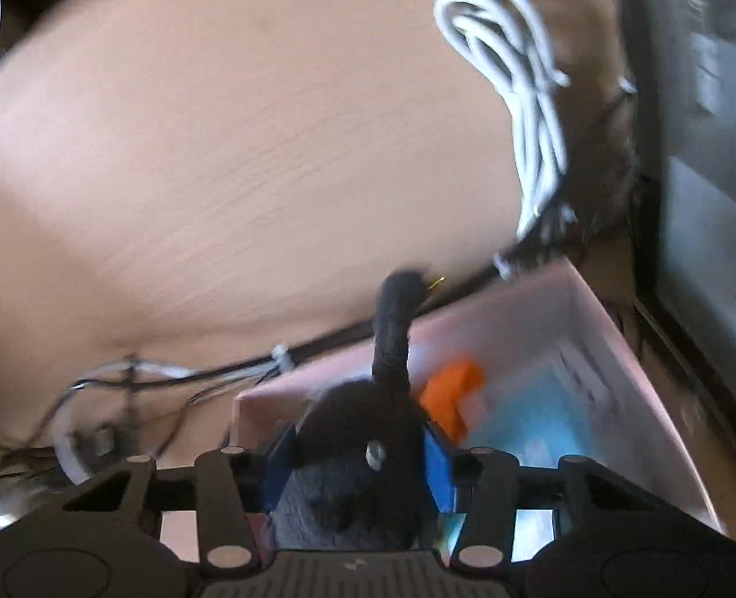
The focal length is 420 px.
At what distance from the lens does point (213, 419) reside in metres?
0.30

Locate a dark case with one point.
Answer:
(720, 145)

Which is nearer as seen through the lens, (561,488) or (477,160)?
(561,488)

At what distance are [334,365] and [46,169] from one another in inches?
8.36

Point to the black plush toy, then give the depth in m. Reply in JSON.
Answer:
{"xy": [343, 494], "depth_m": 0.111}

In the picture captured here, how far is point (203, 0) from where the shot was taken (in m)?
0.17

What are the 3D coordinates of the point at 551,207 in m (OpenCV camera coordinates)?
(0.110, -0.056, 0.241)

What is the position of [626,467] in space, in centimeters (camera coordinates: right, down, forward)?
(11.8, 7.4, 16.1)

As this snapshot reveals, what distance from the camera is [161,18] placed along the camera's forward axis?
0.17 metres

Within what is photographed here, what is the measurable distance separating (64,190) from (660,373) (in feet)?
1.18

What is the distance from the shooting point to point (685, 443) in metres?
0.16

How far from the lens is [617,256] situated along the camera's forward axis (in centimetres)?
24.2

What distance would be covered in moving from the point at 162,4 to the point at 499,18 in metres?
0.17

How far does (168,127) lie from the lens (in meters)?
0.21

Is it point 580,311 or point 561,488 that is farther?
point 580,311

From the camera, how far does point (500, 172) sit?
0.26 metres

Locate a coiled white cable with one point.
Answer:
(510, 88)

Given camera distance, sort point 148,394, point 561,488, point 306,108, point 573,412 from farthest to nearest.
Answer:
1. point 148,394
2. point 306,108
3. point 573,412
4. point 561,488

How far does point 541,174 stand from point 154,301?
0.861 ft

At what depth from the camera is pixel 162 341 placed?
0.971 feet
